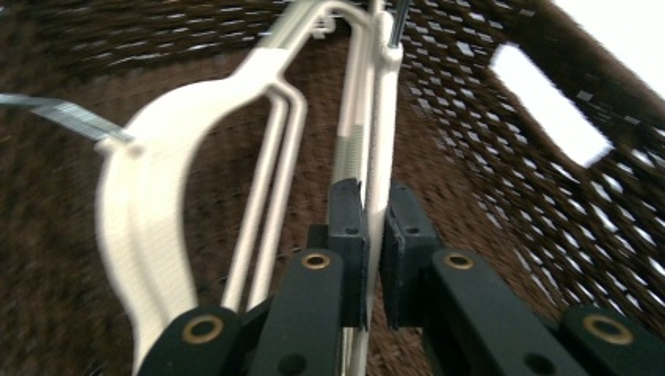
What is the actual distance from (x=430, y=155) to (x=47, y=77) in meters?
0.261

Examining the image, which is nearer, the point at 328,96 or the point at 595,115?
the point at 595,115

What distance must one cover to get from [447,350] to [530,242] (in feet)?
0.613

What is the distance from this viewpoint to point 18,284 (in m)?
0.134

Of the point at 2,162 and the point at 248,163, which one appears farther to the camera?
the point at 248,163

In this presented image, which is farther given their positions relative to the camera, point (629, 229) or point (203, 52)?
point (203, 52)

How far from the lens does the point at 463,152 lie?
0.810ft

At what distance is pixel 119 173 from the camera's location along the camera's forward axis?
0.460 feet

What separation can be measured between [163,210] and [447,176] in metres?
0.188

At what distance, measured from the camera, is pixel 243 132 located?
0.806 ft

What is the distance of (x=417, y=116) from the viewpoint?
0.273m

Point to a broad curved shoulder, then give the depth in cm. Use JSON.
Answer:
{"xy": [149, 204], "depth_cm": 14.5}

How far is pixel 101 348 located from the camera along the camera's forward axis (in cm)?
17.3

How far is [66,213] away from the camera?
0.638 ft

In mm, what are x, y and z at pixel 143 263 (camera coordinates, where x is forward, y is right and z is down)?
(142, -80, 32)

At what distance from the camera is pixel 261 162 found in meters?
0.236

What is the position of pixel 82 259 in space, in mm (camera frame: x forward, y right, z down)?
(190, -141, 40)

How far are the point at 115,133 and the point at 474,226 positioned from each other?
215 millimetres
